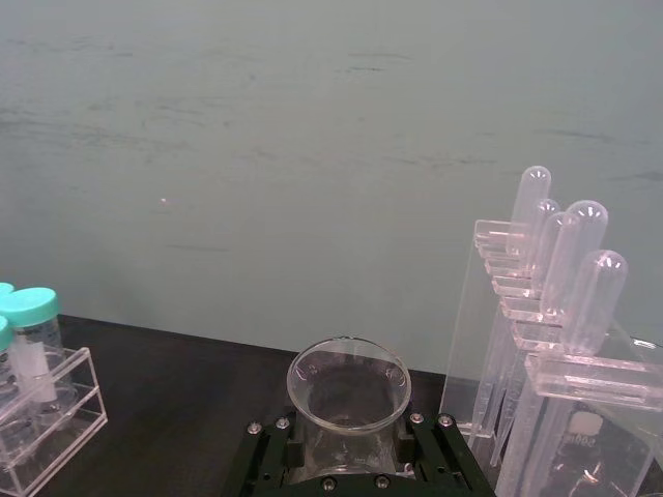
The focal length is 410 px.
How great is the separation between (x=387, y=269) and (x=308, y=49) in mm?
355

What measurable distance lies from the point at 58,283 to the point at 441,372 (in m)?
0.79

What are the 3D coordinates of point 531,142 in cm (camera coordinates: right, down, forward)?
(27.4, -14.6, 55.1)

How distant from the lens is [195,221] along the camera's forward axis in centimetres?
71.4

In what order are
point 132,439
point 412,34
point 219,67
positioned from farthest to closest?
1. point 219,67
2. point 412,34
3. point 132,439

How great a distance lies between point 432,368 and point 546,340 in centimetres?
62.2

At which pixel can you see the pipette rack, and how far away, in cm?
(549, 351), 15.2 cm

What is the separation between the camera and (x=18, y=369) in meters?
0.27

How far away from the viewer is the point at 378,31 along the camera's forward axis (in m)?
0.54

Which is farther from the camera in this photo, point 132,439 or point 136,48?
point 136,48

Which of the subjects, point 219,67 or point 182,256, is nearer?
point 219,67

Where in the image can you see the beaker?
(349, 398)

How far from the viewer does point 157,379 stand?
1.274ft

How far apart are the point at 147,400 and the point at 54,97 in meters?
0.57

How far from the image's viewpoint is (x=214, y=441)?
0.33m

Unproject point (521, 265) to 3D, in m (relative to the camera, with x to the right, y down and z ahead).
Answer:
(0.105, 0.009, 0.222)

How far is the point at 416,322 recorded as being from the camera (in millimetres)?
711

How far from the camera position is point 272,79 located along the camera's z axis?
586 millimetres

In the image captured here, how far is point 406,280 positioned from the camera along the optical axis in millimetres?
679
